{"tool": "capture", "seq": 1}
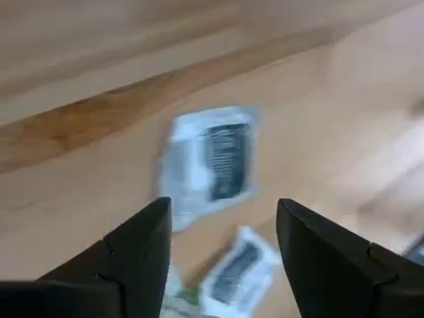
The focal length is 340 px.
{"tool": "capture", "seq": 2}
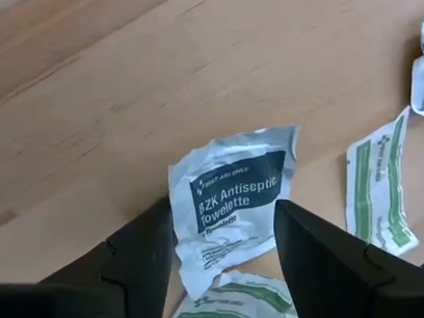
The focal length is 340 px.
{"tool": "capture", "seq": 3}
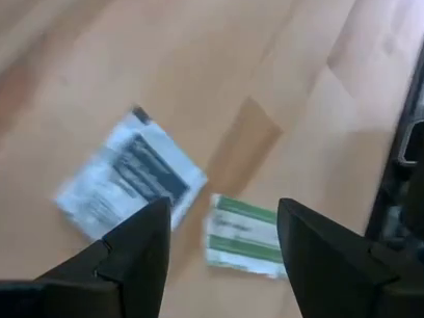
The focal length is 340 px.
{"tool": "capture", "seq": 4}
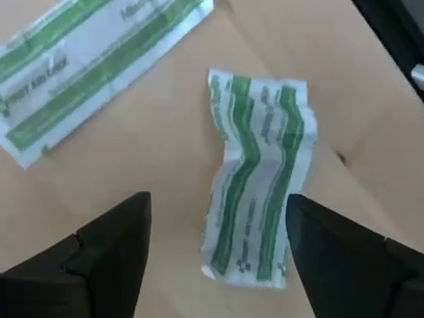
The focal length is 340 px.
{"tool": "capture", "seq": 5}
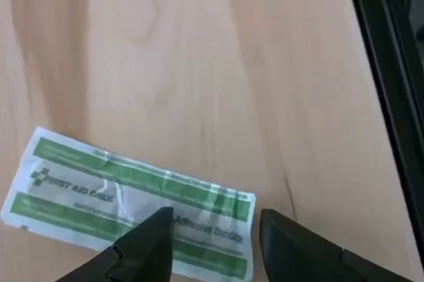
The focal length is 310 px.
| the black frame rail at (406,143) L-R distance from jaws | right 77 mm |
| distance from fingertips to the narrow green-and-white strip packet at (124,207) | 34 mm |
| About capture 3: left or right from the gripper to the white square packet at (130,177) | left |
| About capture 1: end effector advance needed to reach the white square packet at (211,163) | 43 mm |
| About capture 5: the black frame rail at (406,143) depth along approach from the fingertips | 23 mm |
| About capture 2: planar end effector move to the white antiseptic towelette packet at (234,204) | right 2 mm and up 8 mm |
